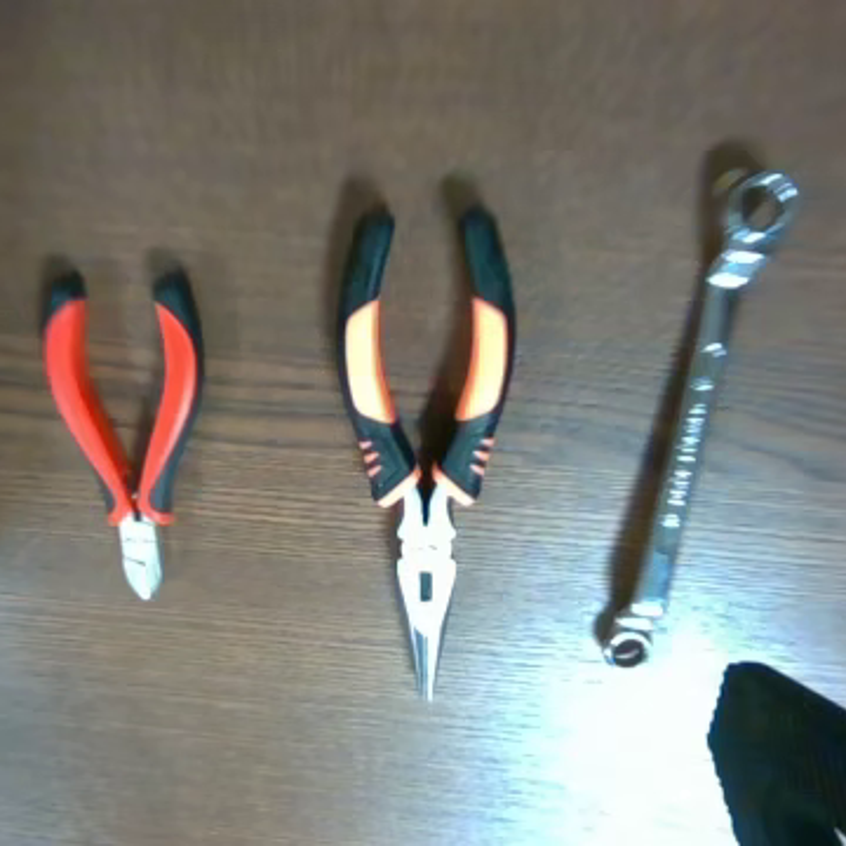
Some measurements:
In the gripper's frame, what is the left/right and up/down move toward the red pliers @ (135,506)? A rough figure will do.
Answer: To line the gripper up with the red pliers @ (135,506) in its own frame, it should move 7 centimetres to the left and 6 centimetres down.
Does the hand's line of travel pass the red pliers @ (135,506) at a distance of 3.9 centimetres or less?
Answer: no
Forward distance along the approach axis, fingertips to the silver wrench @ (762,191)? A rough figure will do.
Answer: 16 centimetres forward.
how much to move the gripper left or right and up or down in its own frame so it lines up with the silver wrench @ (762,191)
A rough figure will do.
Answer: Move 12 centimetres to the right and 4 centimetres up.
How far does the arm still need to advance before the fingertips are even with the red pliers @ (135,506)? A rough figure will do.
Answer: Approximately 15 centimetres.
